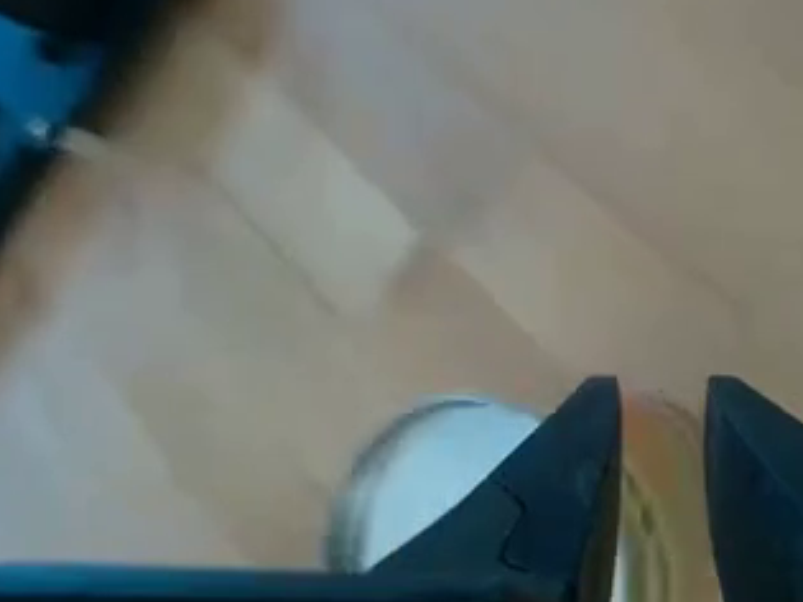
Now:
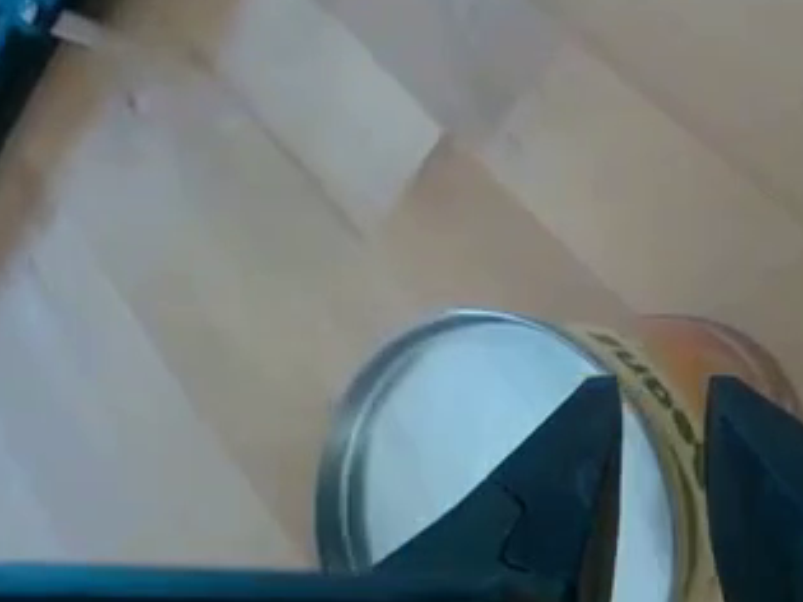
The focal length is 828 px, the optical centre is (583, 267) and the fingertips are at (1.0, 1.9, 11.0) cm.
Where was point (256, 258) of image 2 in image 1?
[246, 350]
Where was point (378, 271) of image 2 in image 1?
[360, 361]
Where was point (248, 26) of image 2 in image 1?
[242, 140]
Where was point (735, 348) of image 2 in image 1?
[682, 427]
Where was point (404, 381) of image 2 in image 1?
[398, 460]
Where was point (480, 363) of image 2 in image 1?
[463, 439]
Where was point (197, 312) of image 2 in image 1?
[188, 400]
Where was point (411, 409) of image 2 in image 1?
[405, 479]
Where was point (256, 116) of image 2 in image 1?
[249, 219]
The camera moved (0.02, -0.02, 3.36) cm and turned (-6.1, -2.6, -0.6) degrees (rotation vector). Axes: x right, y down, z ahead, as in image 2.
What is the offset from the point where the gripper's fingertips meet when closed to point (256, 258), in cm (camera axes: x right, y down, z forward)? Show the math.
Same point in image 1: (246, 350)
Lens distortion: small
Without the rotation = (246, 350) rotated by (6.1, 2.6, 0.6) degrees = (290, 258)
Parallax in x = 290 - 256 = 34 px
Pixels from centre = 290 - 583 = -293 px
Depth = (focal length · move right - pixels from centre · move ahead) / parallax = (828 · 0.02 - (-293) · 3.36) / 34 = (16.56 - (-984.48)) / 34 = 1001.04 / 34 = 29.4 cm
Right of the camera = (x - centre x) · depth / focal length = (256 - 583) · 29.4 / 828 = -11.6 cm
Down from the camera = (y - centre y) · depth / focal length = (258 - 267) · 29.4 / 828 = -0.3 cm
Offset = (right, down, depth) - fingertips = (-11.6, -0.3, 29.4) - (1.0, 1.9, 11.0) = (-12.6, -2.2, 18.4) cm
Between the fingers? no
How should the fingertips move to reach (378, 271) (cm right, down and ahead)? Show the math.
Same point in image 1: (360, 361)
Lens distortion: small, but there's too little parallax to triangulate reliably
Depth by eye ≈ 27.3 cm
Right of the camera = (x - centre x) · depth / focal length = (378 - 583) · 27.3 / 828 = -6.8 cm
Down from the camera = (y - centre y) · depth / focal length = (271 - 267) · 27.3 / 828 = 0.1 cm
Offset = (right, down, depth) - fingertips = (-6.8, 0.1, 27.3) - (1.0, 1.9, 11.0) = (-7.8, -1.8, 16.3) cm
Between the fingers? no
